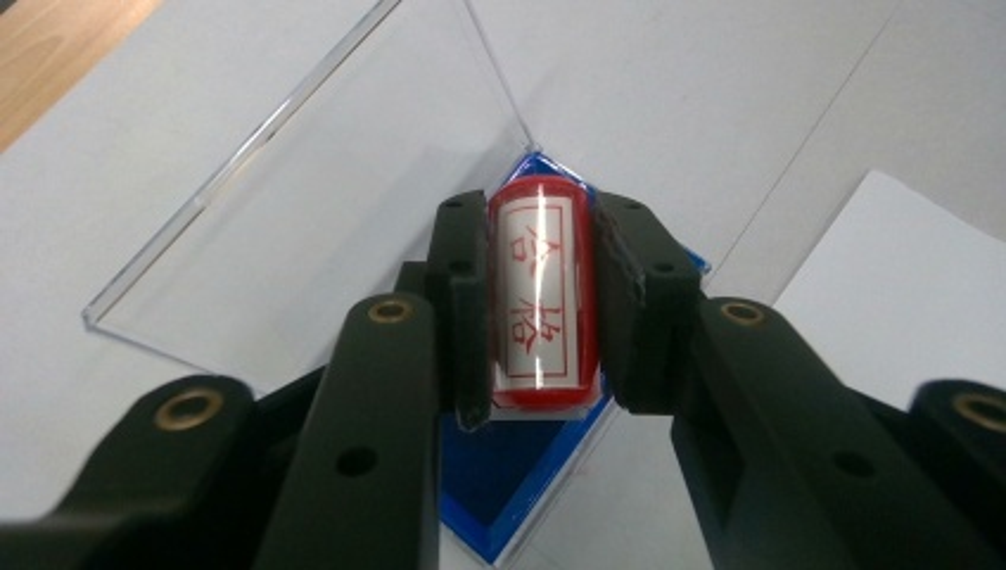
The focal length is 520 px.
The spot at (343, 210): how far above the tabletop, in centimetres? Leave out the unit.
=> 0.0
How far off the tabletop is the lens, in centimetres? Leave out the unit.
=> 20.4
